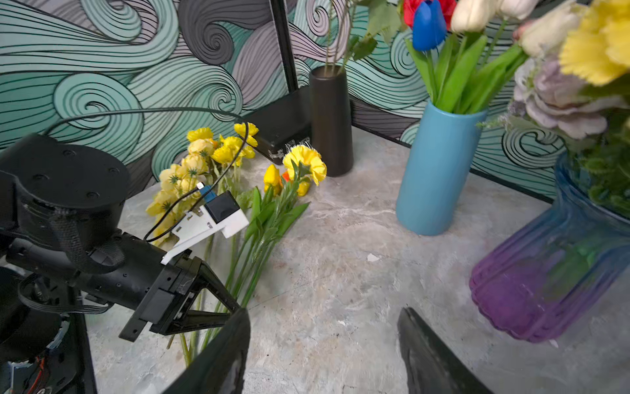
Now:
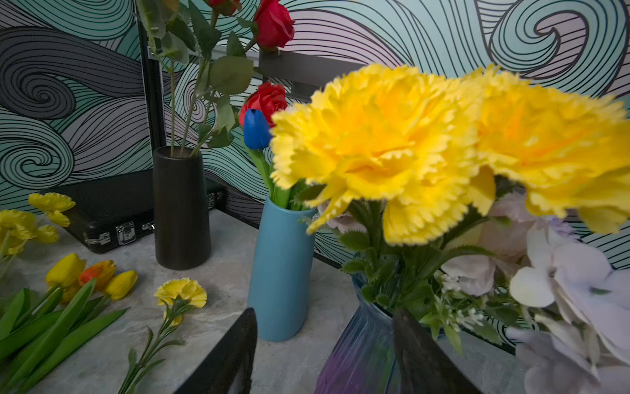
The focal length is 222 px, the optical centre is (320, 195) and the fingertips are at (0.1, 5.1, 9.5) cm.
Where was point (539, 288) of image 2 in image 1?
out of view
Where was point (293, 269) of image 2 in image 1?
[452, 173]
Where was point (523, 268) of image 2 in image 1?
out of view
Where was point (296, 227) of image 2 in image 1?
[463, 132]
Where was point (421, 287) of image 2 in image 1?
out of view
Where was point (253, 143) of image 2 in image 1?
[424, 43]
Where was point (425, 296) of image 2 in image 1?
out of view
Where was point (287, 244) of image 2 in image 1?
[450, 149]
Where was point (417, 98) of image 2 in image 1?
out of view
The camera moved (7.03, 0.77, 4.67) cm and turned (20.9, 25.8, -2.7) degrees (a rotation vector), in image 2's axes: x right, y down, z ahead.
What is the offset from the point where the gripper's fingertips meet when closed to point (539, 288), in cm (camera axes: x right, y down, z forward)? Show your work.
Match in image 1: out of view, so can't triangulate
Estimated depth ≈ 11.3 cm
Right of the camera ≈ 11.2 cm
Down from the camera ≈ 4.5 cm
From the fingertips = (right, down, depth) - fingertips = (11.2, 4.5, 11.3) - (0.1, 5.1, 9.5) = (11.1, -0.6, 1.8) cm
Would the fingertips close on that exact spot? no
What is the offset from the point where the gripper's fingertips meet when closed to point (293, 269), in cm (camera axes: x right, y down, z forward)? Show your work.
Match in image 1: (452, 173)
Lens distortion: small
Without the rotation = (452, 173) rotated by (-20.9, -25.8, 2.7) degrees = (339, 258)
Parallax in x = 339 - 293 = 46 px
Pixels from centre = 339 - 320 = 19 px
Depth = (focal length · move right - pixels from centre · move ahead) / parallax = (222 · 7.03 - 19 · 4.67) / 46 = (1560.66 - 88.73) / 46 = 1471.93 / 46 = 32.0 cm
Right of the camera ≈ -3.9 cm
Down from the camera ≈ 10.0 cm
From the fingertips = (right, down, depth) - fingertips = (-3.9, 10.0, 32.0) - (0.1, 5.1, 9.5) = (-4.0, 4.9, 22.5) cm
Would the fingertips close on that exact spot? no
